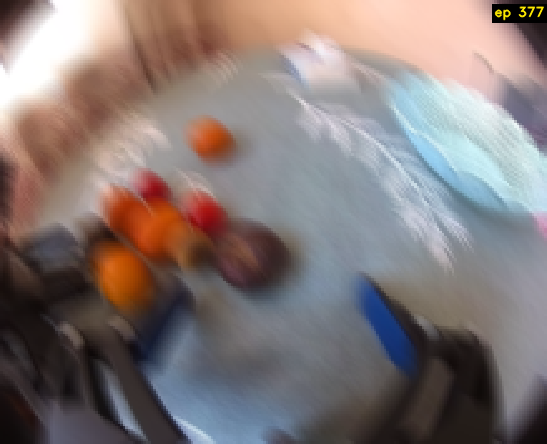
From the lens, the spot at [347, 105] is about 23.0 cm away.
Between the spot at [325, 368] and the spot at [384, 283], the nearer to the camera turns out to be the spot at [325, 368].
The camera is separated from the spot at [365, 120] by 20.8 cm.
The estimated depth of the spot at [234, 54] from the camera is 87.7 cm.
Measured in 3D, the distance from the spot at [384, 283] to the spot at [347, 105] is 22.9 cm.
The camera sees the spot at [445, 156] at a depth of 9.2 cm.
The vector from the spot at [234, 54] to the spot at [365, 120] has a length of 110.4 cm.
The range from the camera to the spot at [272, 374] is 8.5 cm.
